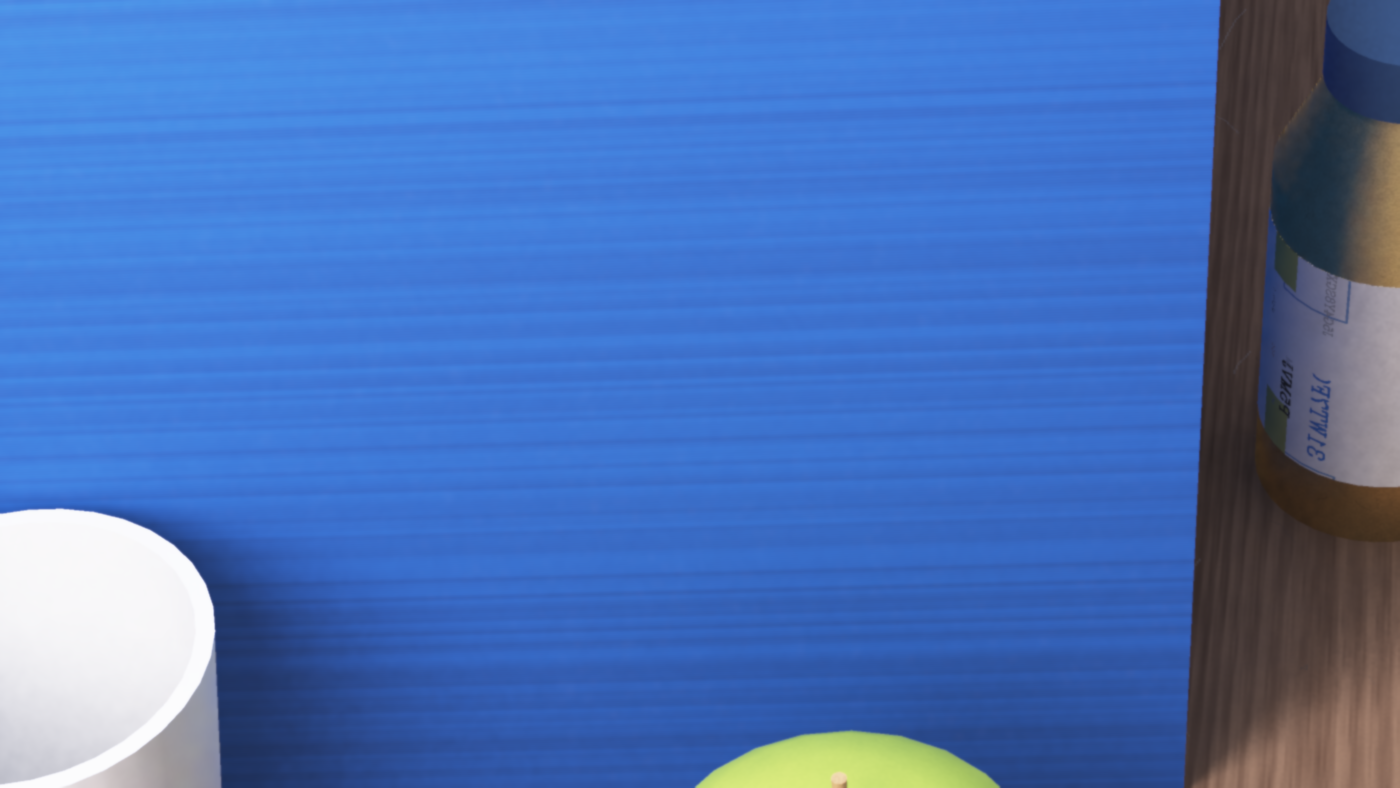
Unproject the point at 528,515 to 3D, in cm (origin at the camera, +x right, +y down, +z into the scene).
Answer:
(-2.9, 2.1, 61.2)

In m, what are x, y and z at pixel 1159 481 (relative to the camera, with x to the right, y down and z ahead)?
(0.078, 0.015, 0.603)

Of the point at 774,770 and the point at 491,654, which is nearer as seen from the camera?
the point at 774,770

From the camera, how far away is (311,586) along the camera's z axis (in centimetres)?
62.5

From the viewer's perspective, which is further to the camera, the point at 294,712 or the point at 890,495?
the point at 294,712

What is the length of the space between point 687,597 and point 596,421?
0.145 feet

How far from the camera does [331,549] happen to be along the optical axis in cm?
61.9

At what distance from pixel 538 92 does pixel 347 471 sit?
8.8cm

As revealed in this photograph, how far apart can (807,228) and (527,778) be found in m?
0.14

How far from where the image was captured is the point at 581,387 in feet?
1.94

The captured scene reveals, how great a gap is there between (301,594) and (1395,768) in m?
0.20

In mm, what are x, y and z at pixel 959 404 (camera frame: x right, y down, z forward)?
(43, 2, 593)

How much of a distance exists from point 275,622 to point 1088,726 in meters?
0.15

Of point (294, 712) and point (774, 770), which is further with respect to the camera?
point (294, 712)

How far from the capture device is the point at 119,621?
2.022 ft

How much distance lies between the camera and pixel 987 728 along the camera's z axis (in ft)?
2.12

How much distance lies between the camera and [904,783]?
569 mm

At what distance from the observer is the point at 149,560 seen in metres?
0.60

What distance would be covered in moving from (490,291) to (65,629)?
0.10 m

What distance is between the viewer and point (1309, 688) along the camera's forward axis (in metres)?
0.67

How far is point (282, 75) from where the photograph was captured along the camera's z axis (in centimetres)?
55.0
